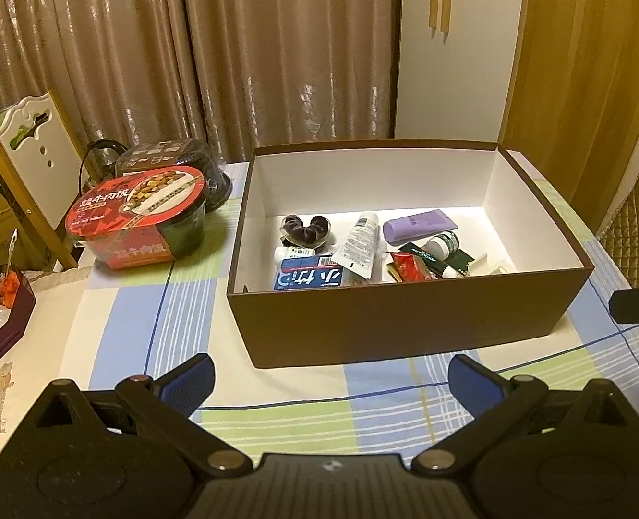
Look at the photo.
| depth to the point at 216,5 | 108.8 centimeters |
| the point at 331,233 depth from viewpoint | 49.0 centimeters |
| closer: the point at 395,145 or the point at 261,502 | the point at 261,502 |
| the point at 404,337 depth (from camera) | 31.9 centimeters |
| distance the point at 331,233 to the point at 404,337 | 21.2 centimeters |
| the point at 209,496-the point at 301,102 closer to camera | the point at 209,496 |
